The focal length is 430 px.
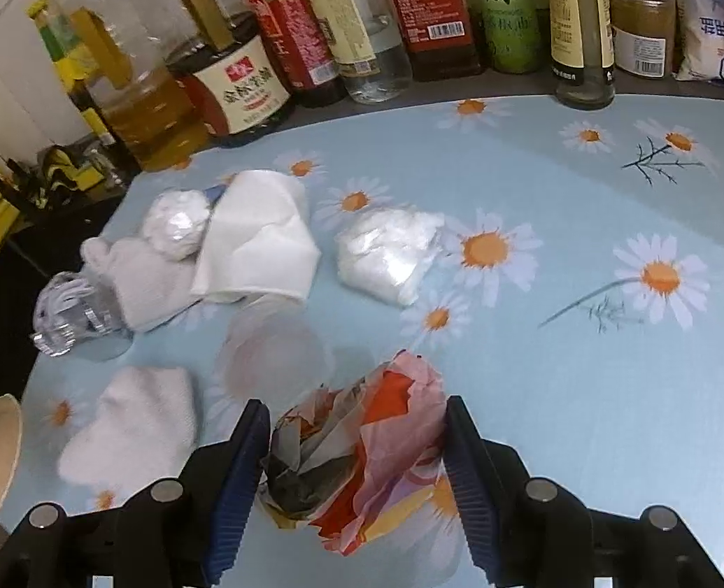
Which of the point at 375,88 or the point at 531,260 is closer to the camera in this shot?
the point at 531,260

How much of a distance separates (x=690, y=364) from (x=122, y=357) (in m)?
0.372

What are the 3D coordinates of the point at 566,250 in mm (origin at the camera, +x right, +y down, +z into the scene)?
(118, -25, 228)

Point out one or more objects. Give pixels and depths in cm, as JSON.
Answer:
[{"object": "crumpled colourful wrapper", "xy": [356, 456], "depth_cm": 10.7}, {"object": "daisy-patterned tablecloth", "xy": [671, 400], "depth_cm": 15.9}]

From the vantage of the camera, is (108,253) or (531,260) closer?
(531,260)

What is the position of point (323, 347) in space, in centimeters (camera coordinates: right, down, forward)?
(-2.2, 3.1, 24.3)

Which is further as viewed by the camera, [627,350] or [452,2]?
[452,2]

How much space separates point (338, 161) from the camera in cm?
34.0

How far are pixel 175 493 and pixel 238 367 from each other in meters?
0.185

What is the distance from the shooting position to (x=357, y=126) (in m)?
0.363

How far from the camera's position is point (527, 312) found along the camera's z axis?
0.215 meters

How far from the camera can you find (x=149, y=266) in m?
0.278

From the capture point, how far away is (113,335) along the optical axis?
27.3 cm

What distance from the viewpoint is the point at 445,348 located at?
21.8 centimetres

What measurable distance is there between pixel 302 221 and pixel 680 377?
23.1 centimetres

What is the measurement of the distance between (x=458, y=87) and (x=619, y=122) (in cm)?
15.0

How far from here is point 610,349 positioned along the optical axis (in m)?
0.188

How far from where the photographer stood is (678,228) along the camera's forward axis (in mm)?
209
